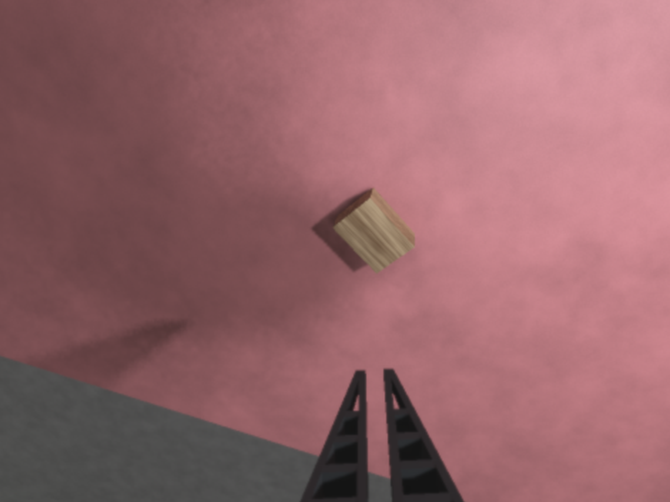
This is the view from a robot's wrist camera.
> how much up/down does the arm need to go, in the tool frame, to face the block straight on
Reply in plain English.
Just 9 millimeters up.
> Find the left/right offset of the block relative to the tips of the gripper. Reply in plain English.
4 millimeters to the right, approximately.
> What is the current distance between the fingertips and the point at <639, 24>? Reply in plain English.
approx 227 millimeters
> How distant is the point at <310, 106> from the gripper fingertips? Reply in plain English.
The gap is 172 millimeters.
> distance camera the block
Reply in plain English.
Roughly 276 millimeters from the viewpoint.
